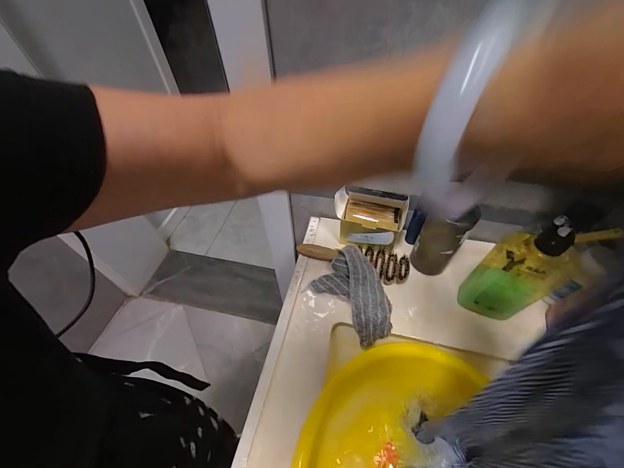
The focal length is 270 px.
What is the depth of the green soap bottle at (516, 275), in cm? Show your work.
Opposite edges: (459, 304), (576, 235)
Real span ≈ 19.5 cm
Apparent span = √((576 - 459)² + (304 - 235)²) = 136 px
Distance = focal length × real span / apparent span = 270 × 19.5 / 136 = 38.7 cm
